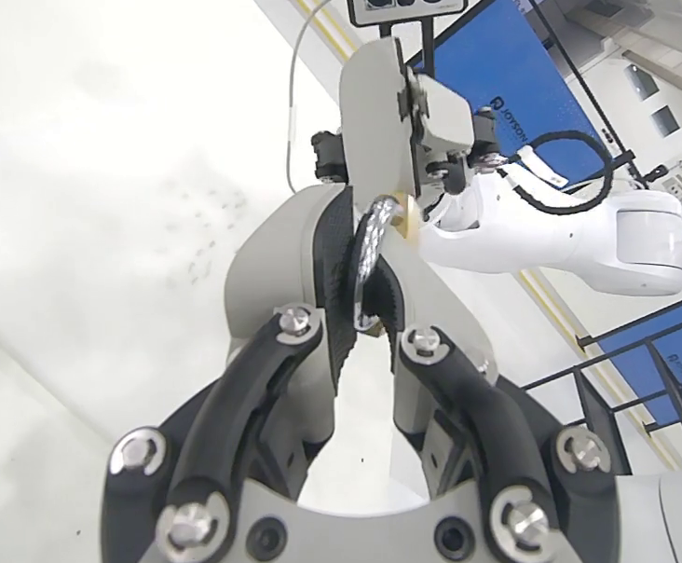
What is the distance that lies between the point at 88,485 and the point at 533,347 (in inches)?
131.86

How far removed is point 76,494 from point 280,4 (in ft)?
9.536

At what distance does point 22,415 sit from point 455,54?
3123 mm

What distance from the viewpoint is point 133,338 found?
265 mm

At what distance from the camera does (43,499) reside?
0.204 metres

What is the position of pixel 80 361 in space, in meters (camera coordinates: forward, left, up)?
(0.238, 0.133, -0.040)

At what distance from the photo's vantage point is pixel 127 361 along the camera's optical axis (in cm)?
25.7

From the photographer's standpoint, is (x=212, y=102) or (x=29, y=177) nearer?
(x=29, y=177)

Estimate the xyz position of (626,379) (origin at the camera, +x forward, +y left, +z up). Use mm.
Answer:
(4020, -2648, -925)

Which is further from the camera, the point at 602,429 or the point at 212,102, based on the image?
the point at 602,429

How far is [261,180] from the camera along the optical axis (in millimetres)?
427

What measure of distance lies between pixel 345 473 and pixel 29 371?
0.232m

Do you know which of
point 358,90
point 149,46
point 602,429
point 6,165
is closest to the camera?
point 358,90

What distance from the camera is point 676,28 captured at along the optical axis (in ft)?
19.312

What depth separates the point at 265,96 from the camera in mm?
502

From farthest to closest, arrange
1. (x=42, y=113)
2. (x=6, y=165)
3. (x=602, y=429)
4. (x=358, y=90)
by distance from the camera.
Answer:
(x=602, y=429), (x=42, y=113), (x=6, y=165), (x=358, y=90)

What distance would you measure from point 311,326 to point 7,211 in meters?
0.226

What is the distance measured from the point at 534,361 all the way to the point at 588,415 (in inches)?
43.76

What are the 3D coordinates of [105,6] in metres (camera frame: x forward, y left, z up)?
(0.352, 0.197, 0.226)

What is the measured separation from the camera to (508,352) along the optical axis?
9.030 feet

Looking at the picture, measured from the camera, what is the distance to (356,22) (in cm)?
23.4

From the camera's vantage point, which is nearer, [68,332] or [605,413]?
[68,332]

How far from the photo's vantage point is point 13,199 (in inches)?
9.45
